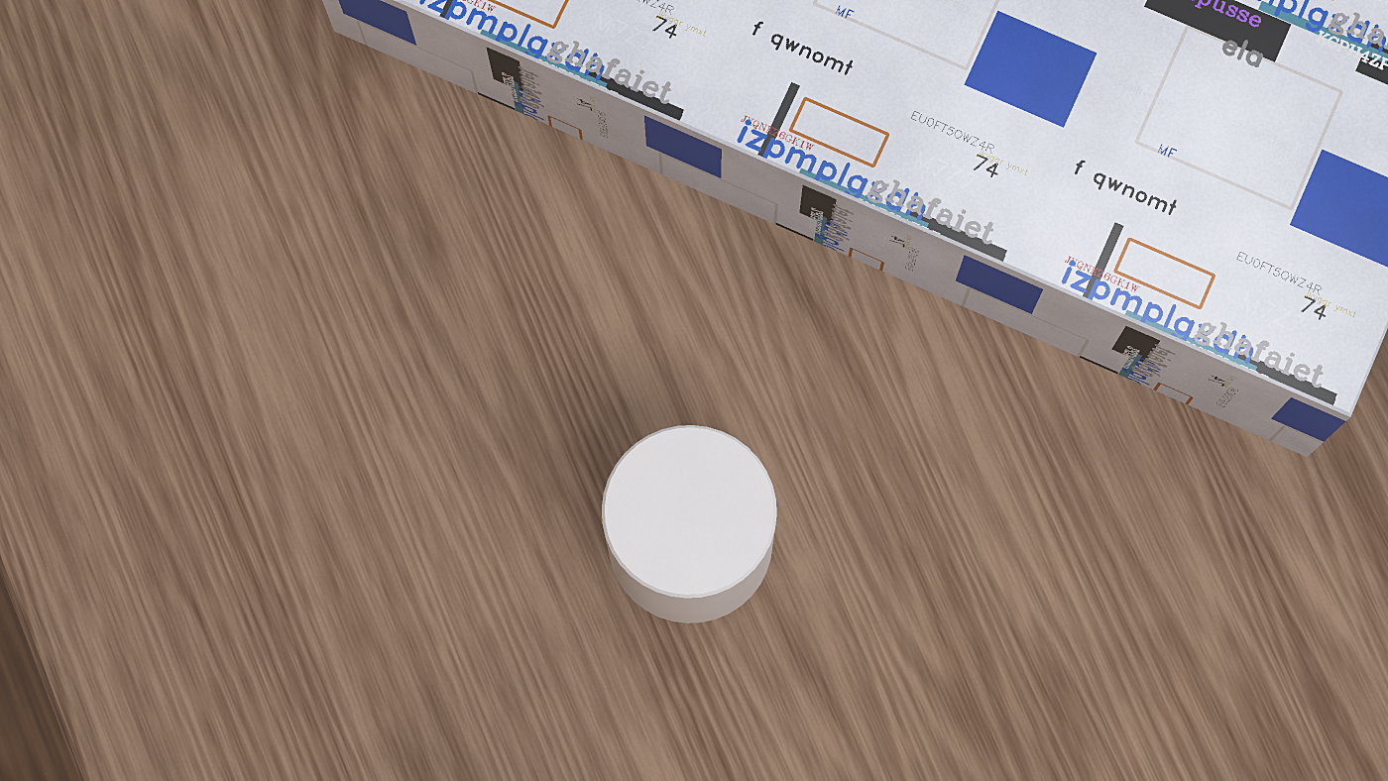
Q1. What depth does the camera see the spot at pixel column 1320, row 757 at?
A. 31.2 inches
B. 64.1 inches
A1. A.

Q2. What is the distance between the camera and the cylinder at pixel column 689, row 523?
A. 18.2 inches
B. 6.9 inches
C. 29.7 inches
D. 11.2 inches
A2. C.

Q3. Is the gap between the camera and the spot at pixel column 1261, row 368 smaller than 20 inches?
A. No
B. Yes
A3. A.

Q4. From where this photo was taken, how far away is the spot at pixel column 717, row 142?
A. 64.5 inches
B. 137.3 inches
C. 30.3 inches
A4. C.

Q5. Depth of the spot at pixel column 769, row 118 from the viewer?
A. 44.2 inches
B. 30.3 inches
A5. B.

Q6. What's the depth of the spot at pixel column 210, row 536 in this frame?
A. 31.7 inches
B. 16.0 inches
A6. A.

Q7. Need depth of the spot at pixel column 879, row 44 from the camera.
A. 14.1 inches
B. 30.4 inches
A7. B.

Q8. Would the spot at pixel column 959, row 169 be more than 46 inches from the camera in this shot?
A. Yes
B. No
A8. B.

